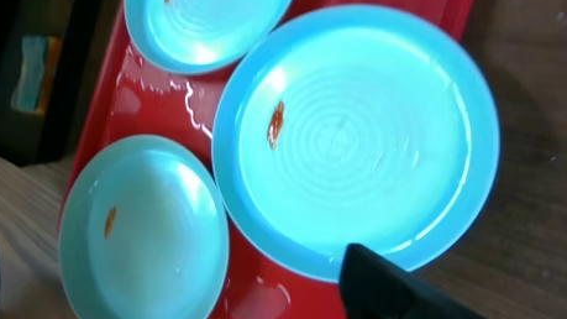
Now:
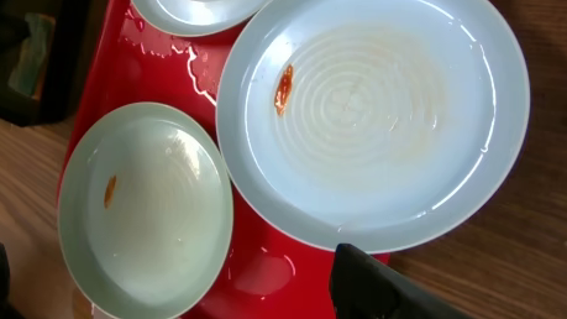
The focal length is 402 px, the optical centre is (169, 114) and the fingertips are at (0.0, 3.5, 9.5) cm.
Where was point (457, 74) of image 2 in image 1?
[435, 111]
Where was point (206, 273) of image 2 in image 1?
[204, 303]
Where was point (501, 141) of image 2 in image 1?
[476, 174]
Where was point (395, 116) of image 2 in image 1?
[380, 151]
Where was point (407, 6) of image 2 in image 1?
[386, 48]
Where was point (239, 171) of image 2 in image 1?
[234, 202]
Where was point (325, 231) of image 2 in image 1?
[318, 261]
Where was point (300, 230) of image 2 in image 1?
[294, 260]
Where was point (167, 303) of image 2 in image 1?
out of view
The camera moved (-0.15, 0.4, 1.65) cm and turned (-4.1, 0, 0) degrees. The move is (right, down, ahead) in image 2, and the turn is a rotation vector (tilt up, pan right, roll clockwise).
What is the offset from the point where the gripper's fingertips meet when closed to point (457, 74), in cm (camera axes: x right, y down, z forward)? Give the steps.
In image 1: (435, 111)
Lens distortion: small
Corrected for the turn = (435, 111) rotated by (4.1, 0, 0) degrees = (436, 82)
Parallax in x = 436 − 457 = -21 px
Pixels from centre = 436 − 169 = 267 px
Depth = (focal length × move right − pixels from centre × move ahead) / parallax = (402 × (-0.15) − 267 × 1.65) / (-21) = (-60.3 − 440.55) / (-21) = -500.85 / (-21) = 23.9 cm
Right of the camera ≈ 17.4 cm
Down from the camera ≈ -2.4 cm
Offset = (right, down, depth) − fingertips = (17.4, -2.4, 23.9) − (0.0, 3.5, 9.5) = (17.4, -5.9, 14.4) cm
Between the fingers? no
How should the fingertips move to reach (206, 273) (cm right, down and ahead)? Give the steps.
In image 1: (204, 303)
Lens distortion: small
Corrected for the turn = (204, 303) rotated by (4.1, 0, 0) degrees = (203, 269)
Parallax in y = 269 − 273 = -4 px, too small to triangulate
Depth by eye ≈ 31.2 cm
Right of the camera = (x − centre x) × depth / focal length = (206 − 169) × 31.2 / 402 = 2.9 cm
Down from the camera = (y − centre y) × depth / focal length = (273 − 114) × 31.2 / 402 = 12.3 cm
Offset = (right, down, depth) − fingertips = (2.9, 12.3, 31.2) − (0.0, 3.5, 9.5) = (2.9, 8.8, 21.7) cm
Between the fingers? no
